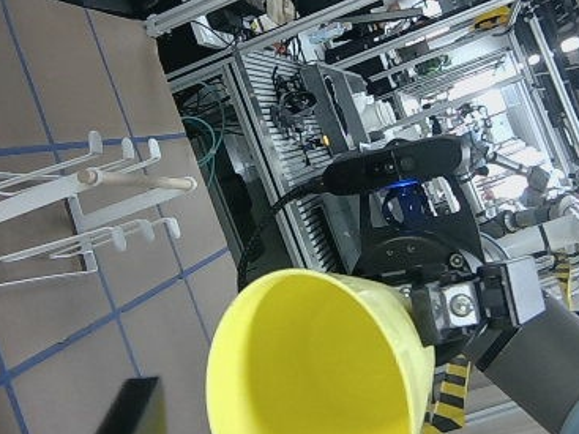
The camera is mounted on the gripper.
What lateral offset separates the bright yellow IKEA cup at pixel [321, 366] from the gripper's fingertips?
Left by 0.015 meters

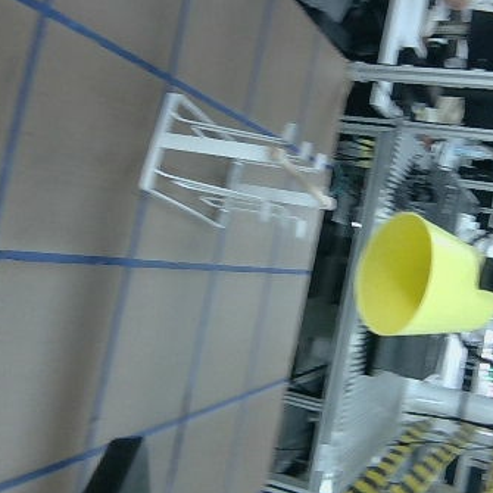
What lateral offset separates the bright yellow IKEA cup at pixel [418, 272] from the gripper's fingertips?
Right by 0.080 meters

